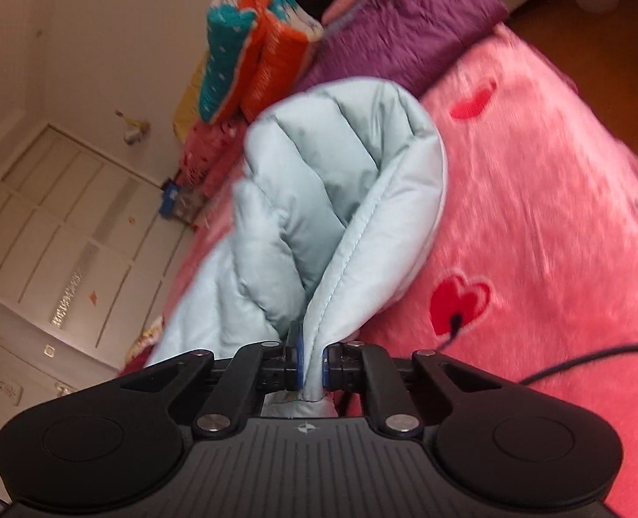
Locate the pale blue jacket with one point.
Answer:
(328, 219)

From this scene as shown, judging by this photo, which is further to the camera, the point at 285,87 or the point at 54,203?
the point at 54,203

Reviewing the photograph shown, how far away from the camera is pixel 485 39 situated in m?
0.278

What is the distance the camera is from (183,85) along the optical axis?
72.01 inches

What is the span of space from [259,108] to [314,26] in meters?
0.460

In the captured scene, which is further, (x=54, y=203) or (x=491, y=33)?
(x=54, y=203)

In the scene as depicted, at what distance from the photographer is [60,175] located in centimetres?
215.2

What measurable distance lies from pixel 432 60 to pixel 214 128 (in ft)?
4.605

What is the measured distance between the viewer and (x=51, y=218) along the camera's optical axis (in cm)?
201.1

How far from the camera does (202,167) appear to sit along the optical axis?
67.29 inches

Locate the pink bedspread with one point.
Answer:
(545,219)

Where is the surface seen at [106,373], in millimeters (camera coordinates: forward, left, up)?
(2041, 1692, -918)

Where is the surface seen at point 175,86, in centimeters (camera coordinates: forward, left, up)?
(183.3, 98.8, 119.2)

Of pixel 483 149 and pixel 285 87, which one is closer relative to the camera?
pixel 483 149

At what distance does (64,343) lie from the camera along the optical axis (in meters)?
1.829

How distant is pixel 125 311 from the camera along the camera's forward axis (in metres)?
2.204

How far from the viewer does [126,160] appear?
2478 millimetres

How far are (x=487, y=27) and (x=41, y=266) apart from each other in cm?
289.9

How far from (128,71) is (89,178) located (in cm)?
113.2
